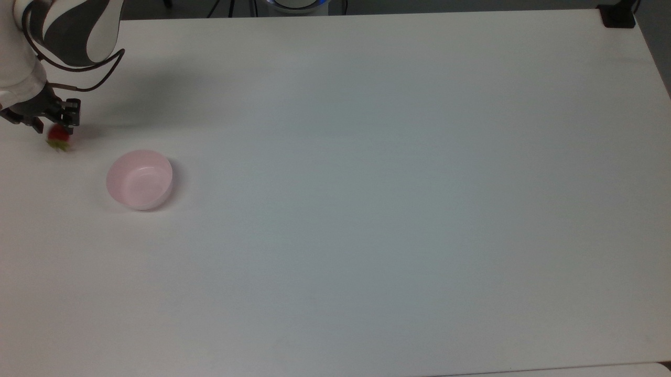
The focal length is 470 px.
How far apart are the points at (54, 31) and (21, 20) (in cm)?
5.3
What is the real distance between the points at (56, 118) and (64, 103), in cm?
3.7
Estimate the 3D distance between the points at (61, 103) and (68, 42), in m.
0.220
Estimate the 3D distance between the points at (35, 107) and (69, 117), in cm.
10.3
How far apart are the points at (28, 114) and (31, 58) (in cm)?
12.0
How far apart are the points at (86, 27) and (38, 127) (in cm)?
34.7
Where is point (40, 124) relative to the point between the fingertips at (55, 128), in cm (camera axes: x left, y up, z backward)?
2.2, 0.5, 1.3
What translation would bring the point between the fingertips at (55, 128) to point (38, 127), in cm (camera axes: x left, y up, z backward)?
2.1, -0.1, 2.0
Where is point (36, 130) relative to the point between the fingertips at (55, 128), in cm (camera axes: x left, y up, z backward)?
2.2, -0.6, 2.3
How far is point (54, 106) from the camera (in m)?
0.804
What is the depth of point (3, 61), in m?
0.639
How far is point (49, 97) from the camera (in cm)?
78.0
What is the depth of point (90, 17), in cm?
64.0
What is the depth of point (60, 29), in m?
0.632
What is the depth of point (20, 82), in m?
0.689
